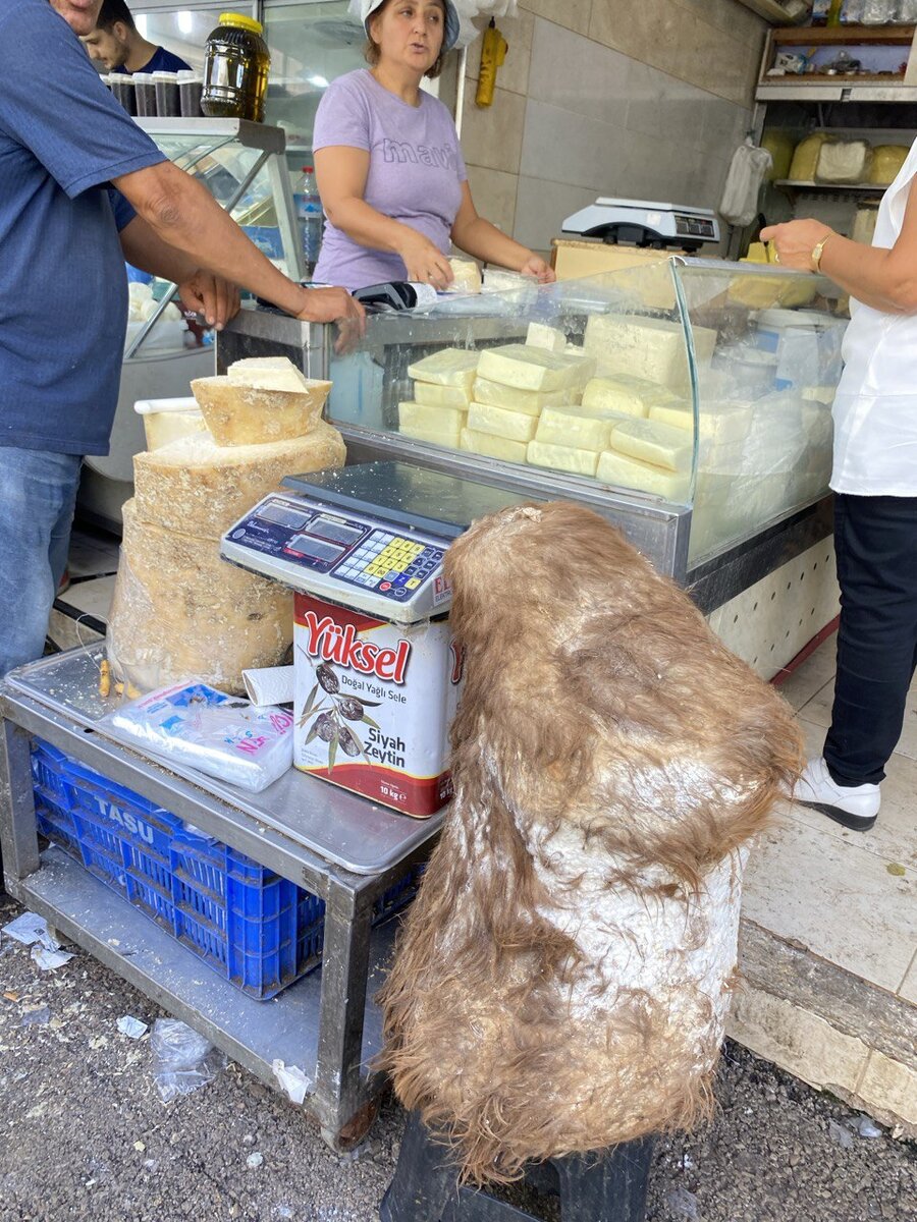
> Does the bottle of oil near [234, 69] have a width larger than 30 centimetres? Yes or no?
no
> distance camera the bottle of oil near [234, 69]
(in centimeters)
313 centimetres
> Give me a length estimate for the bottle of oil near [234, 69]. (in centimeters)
27 centimetres
